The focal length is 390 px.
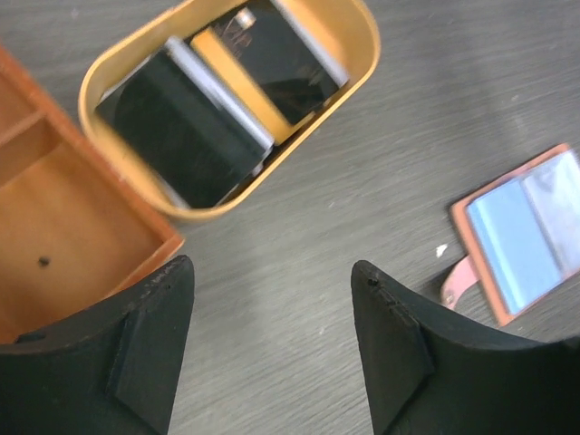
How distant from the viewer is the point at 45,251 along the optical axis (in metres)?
0.205

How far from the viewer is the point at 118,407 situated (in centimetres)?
7.7

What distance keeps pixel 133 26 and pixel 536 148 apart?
0.347m

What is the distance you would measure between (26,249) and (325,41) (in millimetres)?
233

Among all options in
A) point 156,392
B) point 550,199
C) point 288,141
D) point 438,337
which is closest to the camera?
point 438,337

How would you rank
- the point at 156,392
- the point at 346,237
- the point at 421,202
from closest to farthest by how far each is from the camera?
the point at 156,392 < the point at 346,237 < the point at 421,202

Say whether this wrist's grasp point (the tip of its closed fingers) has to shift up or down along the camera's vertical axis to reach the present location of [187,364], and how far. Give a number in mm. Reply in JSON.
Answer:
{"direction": "down", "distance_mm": 67}

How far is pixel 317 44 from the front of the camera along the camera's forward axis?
0.276 meters

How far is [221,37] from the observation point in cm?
24.9

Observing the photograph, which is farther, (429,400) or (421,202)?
(421,202)

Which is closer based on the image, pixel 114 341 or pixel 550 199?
pixel 114 341

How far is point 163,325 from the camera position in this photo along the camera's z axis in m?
0.107

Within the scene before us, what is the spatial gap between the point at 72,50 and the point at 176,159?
3.71 inches

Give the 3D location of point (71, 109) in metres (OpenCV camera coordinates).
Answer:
(-0.128, -0.063, 0.224)

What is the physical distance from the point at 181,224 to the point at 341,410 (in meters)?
0.158

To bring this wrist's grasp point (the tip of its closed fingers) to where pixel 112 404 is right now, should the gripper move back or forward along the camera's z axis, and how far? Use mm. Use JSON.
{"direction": "back", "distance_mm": 75}

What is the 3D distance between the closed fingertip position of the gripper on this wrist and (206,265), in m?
0.099

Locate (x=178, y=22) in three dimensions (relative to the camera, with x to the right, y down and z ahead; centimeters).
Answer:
(-6.5, -11.3, 22.5)

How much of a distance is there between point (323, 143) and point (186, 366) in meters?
0.172

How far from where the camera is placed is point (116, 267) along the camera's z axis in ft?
0.709

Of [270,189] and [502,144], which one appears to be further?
[502,144]

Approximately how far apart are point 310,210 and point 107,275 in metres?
0.133

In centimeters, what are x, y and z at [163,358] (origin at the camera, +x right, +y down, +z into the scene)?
(-3.5, 3.9, 10.7)

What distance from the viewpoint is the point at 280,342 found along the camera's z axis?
0.246 metres

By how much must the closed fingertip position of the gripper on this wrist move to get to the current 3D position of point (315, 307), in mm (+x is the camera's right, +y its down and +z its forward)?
(24, 41, 109)

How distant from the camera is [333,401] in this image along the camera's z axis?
0.252m

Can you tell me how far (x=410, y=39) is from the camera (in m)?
0.327
